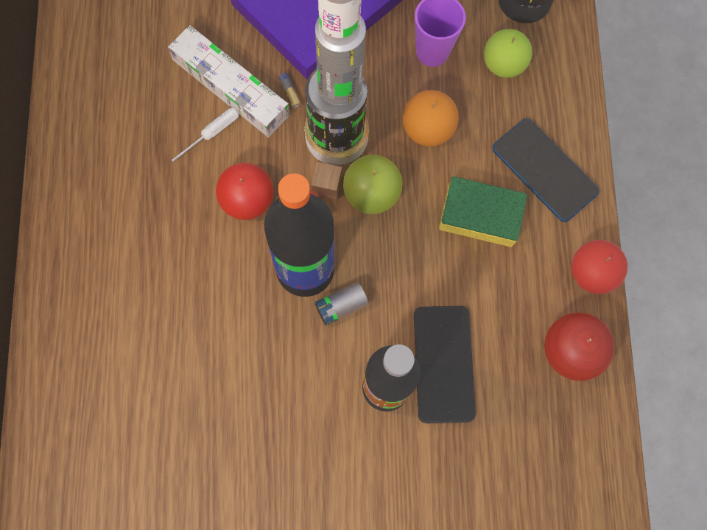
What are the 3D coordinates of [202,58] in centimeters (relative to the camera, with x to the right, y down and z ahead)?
(-20.3, -27.7, 113.9)

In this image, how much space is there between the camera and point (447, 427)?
1057 mm

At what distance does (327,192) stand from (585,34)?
0.439 meters

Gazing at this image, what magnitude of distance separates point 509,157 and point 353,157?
0.210 meters

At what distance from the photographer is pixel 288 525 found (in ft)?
3.356

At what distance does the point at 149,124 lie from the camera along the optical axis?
1.155 meters

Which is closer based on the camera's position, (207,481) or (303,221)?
(303,221)

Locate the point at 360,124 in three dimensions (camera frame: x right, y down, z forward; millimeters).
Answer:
(9, -176, 1060)

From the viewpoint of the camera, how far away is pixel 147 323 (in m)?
1.083

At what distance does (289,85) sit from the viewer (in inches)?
45.58

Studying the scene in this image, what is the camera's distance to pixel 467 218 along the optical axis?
1091 millimetres

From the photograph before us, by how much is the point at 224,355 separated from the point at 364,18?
0.497 m

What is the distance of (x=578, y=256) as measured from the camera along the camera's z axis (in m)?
1.069

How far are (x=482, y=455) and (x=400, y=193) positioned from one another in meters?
0.343

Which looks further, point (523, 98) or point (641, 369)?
point (641, 369)

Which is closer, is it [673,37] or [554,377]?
[554,377]

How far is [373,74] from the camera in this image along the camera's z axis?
1.180 metres
